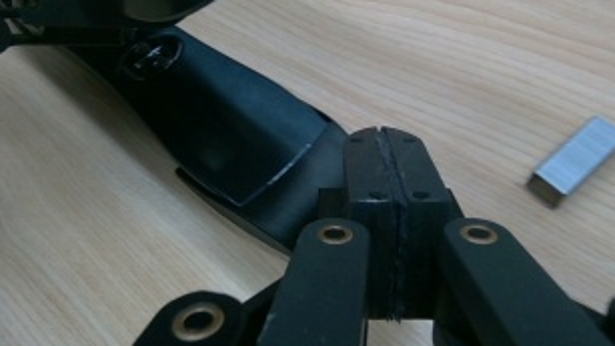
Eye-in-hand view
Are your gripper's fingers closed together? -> Yes, the two fingers are pressed together.
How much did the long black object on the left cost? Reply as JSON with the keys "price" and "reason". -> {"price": null, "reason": "I can't tell what it cost from the photo."}
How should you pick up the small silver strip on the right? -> Grip it gently by its long sides so that it doesn't bend or break apart.
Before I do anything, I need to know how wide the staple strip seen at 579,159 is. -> 0.013 m
